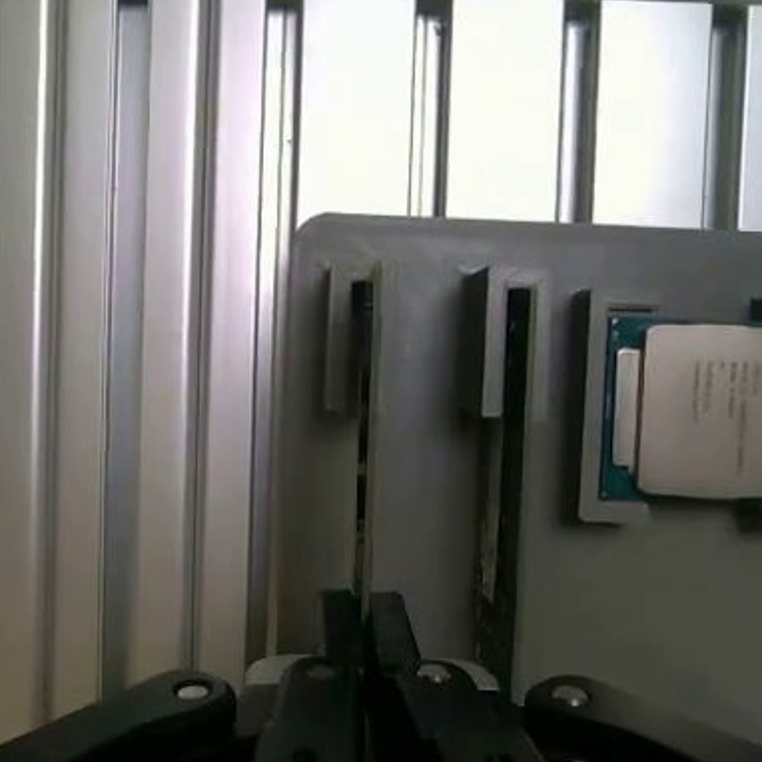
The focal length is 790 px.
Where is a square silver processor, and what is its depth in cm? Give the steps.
Pixel: (717, 401)
Edges: (711, 496), (720, 325)
Size in the image = sqrt((720 - 711)^2 + (496 - 325)^2) = 171 px
Real size: about 4.1 cm
Distance from the camera = focal length * real size / size in the image = 790 * 4.1 / 171 = 18.9 cm
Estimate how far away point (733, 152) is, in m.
0.210
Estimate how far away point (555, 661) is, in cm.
20.3
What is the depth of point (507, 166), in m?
0.208
